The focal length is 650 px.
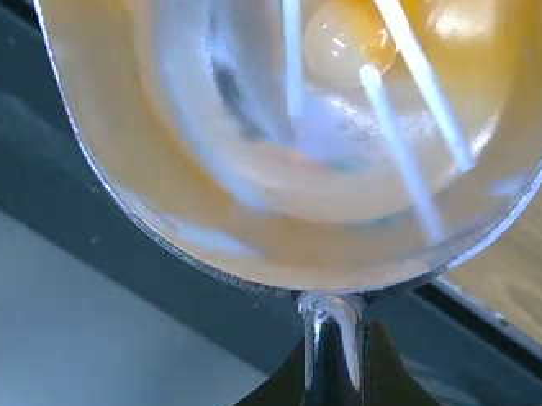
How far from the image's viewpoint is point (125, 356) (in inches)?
16.03

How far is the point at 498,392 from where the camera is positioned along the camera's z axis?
28.3 centimetres

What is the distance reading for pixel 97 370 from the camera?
43.9 centimetres

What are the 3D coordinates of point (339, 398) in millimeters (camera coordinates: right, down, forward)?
(10, 30, 97)

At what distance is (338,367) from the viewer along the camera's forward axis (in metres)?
0.110

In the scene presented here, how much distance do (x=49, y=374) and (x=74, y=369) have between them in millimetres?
36

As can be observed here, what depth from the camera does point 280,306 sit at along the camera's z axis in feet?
0.998

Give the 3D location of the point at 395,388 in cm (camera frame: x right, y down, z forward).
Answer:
(1.9, 2.9, 9.6)

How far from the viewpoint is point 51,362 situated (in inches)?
18.07

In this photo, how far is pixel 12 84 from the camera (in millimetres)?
277

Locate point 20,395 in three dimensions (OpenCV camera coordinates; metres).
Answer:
(-0.197, 0.153, 0.535)

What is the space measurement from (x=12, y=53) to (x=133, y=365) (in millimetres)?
215

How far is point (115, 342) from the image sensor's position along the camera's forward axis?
15.73 inches

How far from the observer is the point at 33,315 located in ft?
1.366

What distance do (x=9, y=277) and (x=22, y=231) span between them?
57mm
